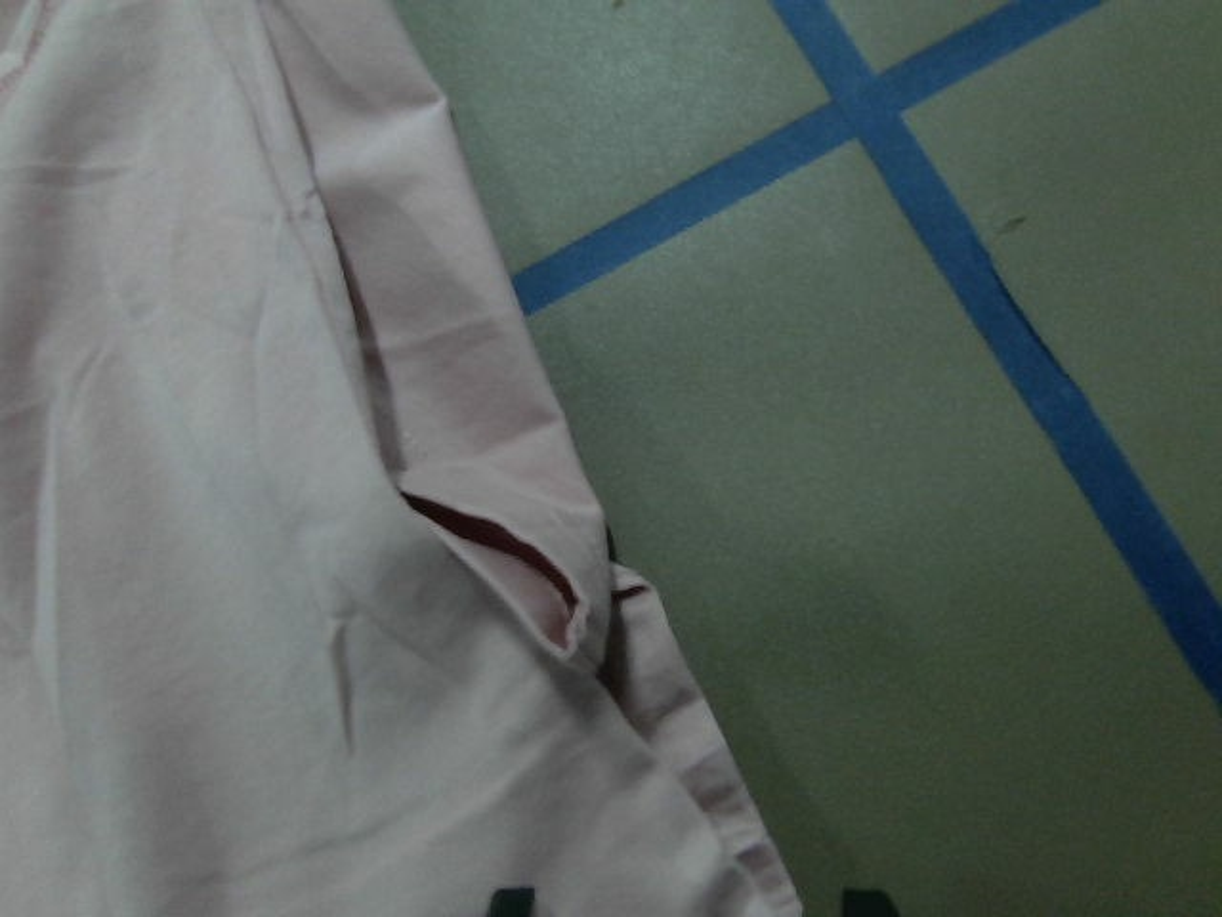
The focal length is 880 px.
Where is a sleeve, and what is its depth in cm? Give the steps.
Pixel: (472, 430)
Edge pixels: (365, 359), (517, 302)
Size in the image = sqrt((517 - 365)^2 + (359 - 302)^2) = 162 px
True size: about 3.6 cm
Depth = focal length * true size / size in the image = 880 * 3.6 / 162 = 19.6 cm
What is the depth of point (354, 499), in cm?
18.0
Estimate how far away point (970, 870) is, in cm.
15.5
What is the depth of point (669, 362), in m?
0.183
